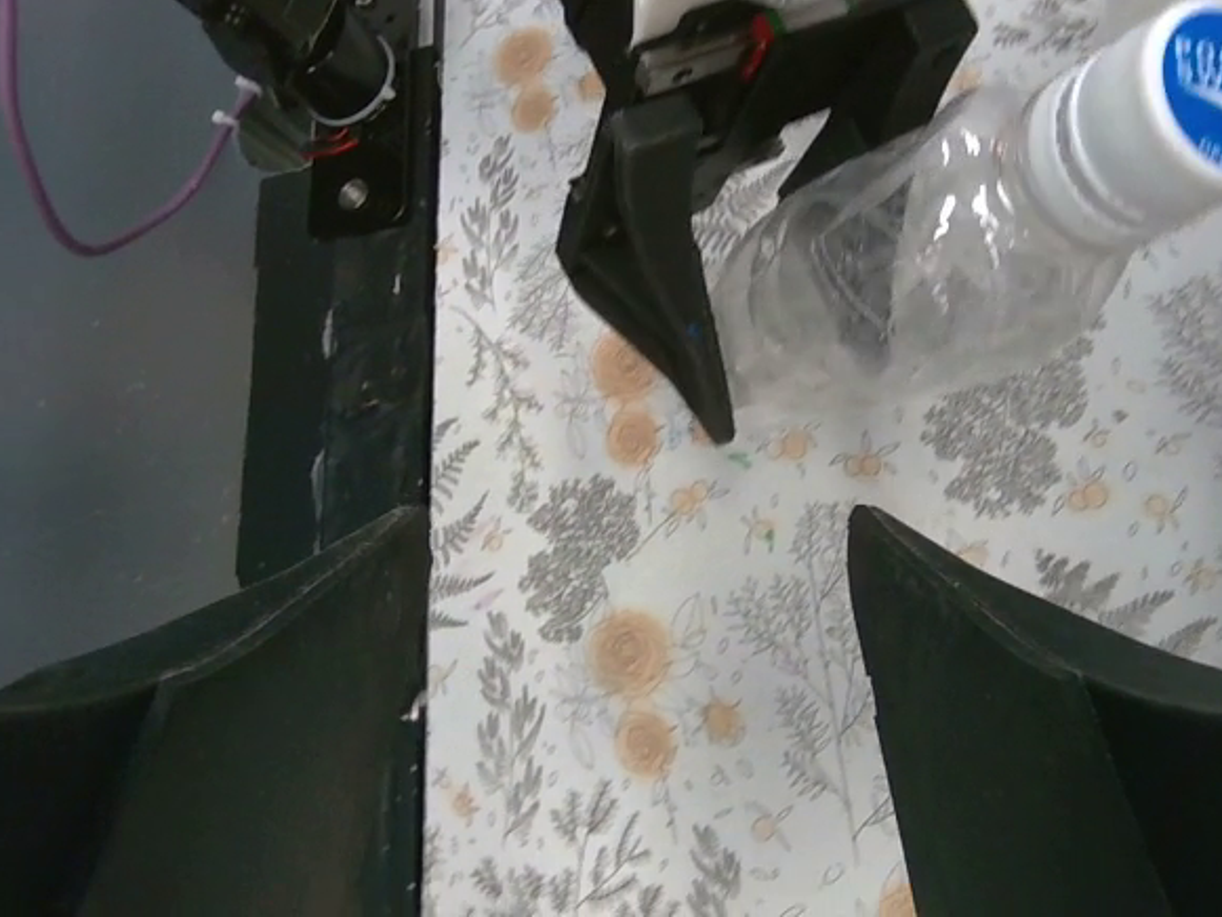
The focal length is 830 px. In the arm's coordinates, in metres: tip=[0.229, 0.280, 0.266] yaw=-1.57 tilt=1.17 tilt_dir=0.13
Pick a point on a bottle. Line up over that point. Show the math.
Bottle: at (960, 253)
Spot straight below the gripper: (793, 608)
Gap right in the image: about 0.060 m
Gap up in the image: about 0.049 m
Image right, in the arm's axes = (cos(yaw), sin(yaw)) = (cos(-1.57), sin(-1.57)) = (0.001, -1.000)
Image up, in the arm's axes = (-sin(yaw), cos(yaw)) = (1.000, 0.001)
Move = gap right * image right + gap up * image up = 0.060 * (0.001, -1.000) + 0.049 * (1.000, 0.001) = (0.049, -0.060) m
Goal = tip + move = (0.229, 0.280) + (0.049, -0.060) = (0.278, 0.220) m
Length of the move = sqrt(0.049^2 + (-0.060)^2) = 0.077 m
Already lined up (within 0.02 m)? 0.077 >= 0.02, so no
